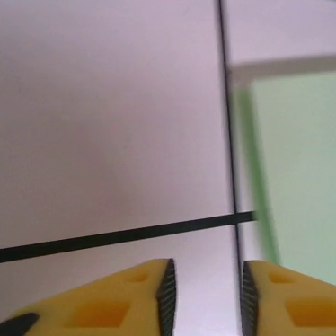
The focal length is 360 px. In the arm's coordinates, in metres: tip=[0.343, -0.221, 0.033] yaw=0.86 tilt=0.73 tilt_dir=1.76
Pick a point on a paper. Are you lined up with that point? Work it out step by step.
Paper: at (332, 173)
Spot straight below the gripper: (162, 253)
Gap right in the image ≈ 0.084 m
Gap up in the image ≈ 0.027 m
Image right, in the arm's axes = (cos(yaw), sin(yaw)) = (cos(0.86), sin(0.86)) = (0.652, 0.758)
Image up, in the arm's axes = (-sin(yaw), cos(yaw)) = (-0.758, 0.652)
Move = gap right × image right + gap up × image up = 0.084 × (0.652, 0.758) + 0.027 × (-0.758, 0.652) = (0.034, 0.081) m
Target = tip + move = (0.343, -0.221) + (0.034, 0.081) = (0.377, -0.140) m
Length of the move = √(0.034² + 0.081²) = 0.088 m
Lined up (within 0.02 m)? 0.088 ≥ 0.02, so no
